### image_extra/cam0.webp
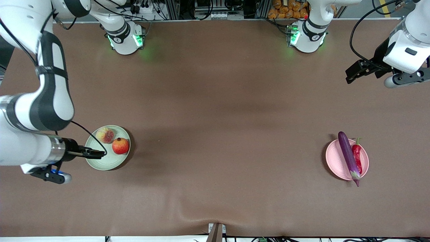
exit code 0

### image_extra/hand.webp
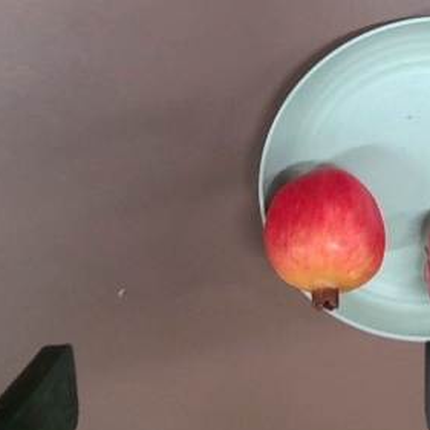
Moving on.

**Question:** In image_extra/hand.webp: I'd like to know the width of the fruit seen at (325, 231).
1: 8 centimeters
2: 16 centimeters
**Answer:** 1: 8 centimeters

